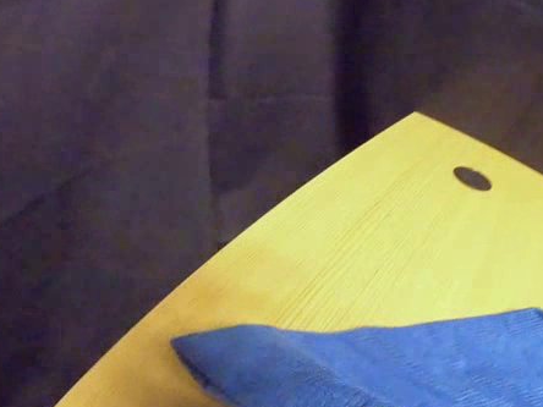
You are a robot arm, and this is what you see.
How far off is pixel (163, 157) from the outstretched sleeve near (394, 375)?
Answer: around 55.3 centimeters
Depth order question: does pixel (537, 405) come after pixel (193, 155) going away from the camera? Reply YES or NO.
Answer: NO
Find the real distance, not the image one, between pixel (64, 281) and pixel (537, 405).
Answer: around 67.3 centimeters
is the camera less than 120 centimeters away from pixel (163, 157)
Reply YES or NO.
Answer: YES
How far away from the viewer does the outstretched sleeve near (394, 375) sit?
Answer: around 23.4 centimeters
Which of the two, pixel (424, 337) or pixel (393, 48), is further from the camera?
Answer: pixel (393, 48)
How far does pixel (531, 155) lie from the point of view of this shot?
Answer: around 50.3 centimeters
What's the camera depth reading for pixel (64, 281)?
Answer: around 58.6 centimeters
